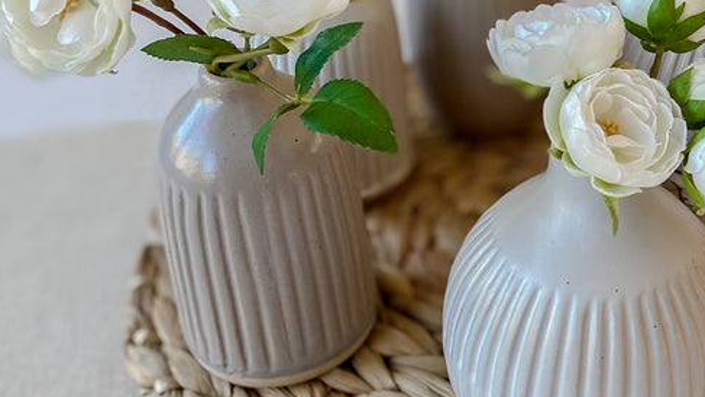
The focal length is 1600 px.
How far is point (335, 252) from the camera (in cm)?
63.7
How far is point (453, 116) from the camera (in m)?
0.817
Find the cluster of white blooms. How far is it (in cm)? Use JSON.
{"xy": [636, 102], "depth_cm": 50.8}
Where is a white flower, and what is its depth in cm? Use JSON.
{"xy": [57, 0], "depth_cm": 52.0}
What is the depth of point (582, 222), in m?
0.546
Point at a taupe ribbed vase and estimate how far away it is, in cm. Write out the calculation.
Position in the image: (262, 238)
Opposite edges: (213, 76), (303, 377)
Size in pixels = sqrt((303 - 213)^2 + (377 - 76)^2) = 314 px
Physical size ≈ 12.3 cm
Depth = focal length * physical size / size in pixels = 1600 * 12.3 / 314 = 62.7 cm
